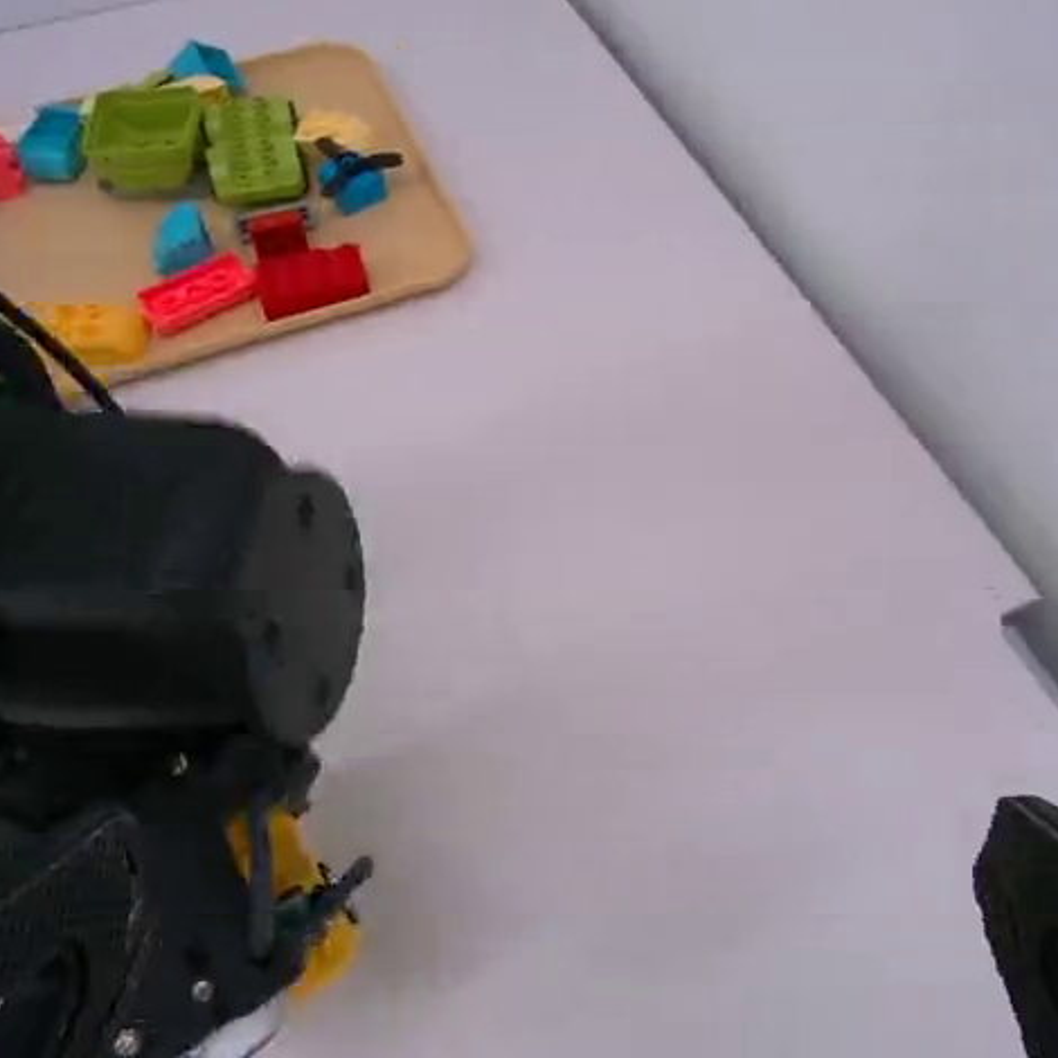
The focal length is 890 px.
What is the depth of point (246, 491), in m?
0.160
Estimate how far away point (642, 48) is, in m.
0.680
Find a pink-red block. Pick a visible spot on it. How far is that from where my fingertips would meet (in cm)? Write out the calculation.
Where the fingertips would meet: at (567, 851), depth ≈ 9.5 cm
Pink-red block: at (205, 291), depth ≈ 52.1 cm
Ahead = object depth - fingertip depth = 52.1 - 9.5 = 42.6 cm
Right of the fingertips ≈ -21.1 cm
Down from the fingertips ≈ -17.5 cm
Total distance = √(ahead² + right² + down²) = √(42.6² + (-21.1)² + (-17.5)²) = 50.7 cm
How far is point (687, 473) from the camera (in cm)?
48.3
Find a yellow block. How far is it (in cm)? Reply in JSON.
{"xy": [104, 336], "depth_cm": 49.3}
